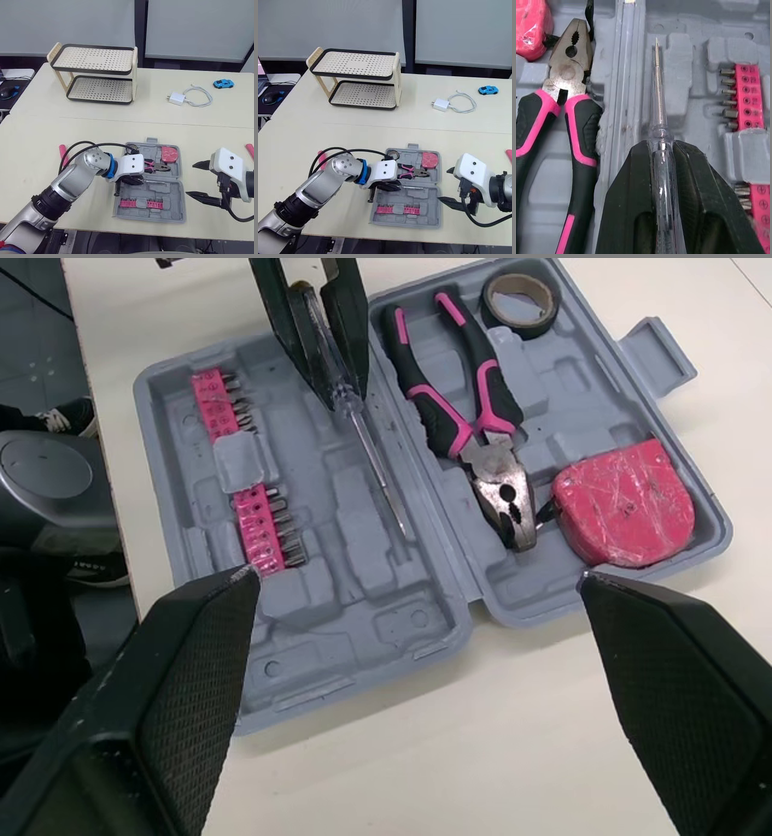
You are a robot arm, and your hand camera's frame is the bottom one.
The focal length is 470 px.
Teleop here, how wide is the pink tape measure at pixel (621, 506) so I can set the jaws in cm? 5.8 cm
Tell me the distance from the viewpoint to the pink-handled pliers at pixel (497, 396). Answer in cm. 23.0 cm
